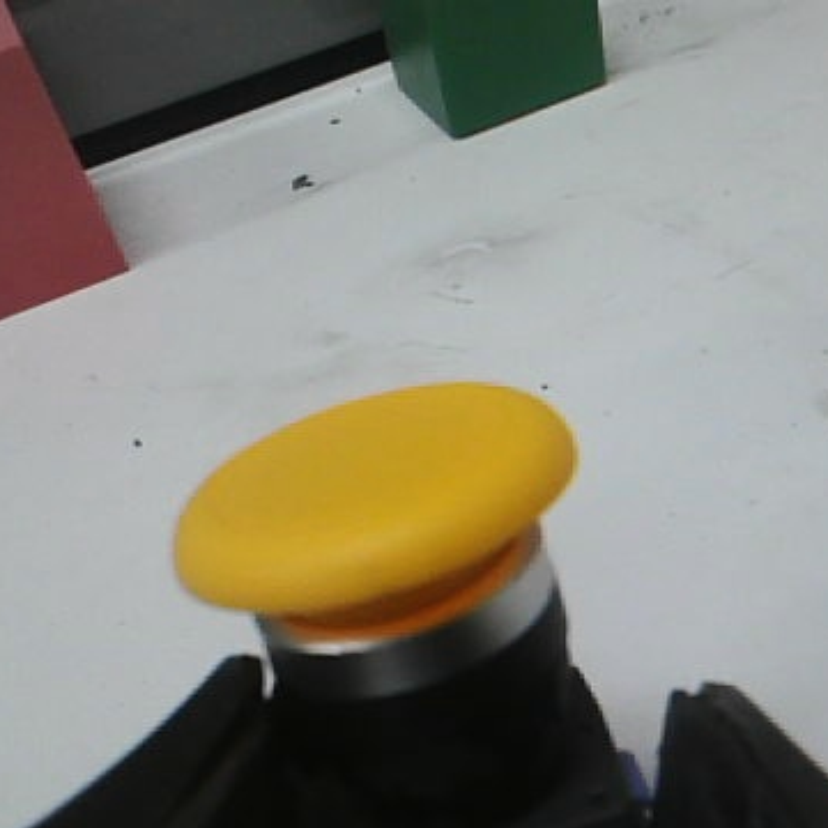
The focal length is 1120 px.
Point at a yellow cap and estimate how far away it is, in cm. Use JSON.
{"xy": [392, 493], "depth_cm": 10.0}
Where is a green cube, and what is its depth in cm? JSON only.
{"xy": [479, 63], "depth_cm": 30.5}
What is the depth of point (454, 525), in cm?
9.7
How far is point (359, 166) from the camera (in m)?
0.314
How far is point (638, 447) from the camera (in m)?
0.211
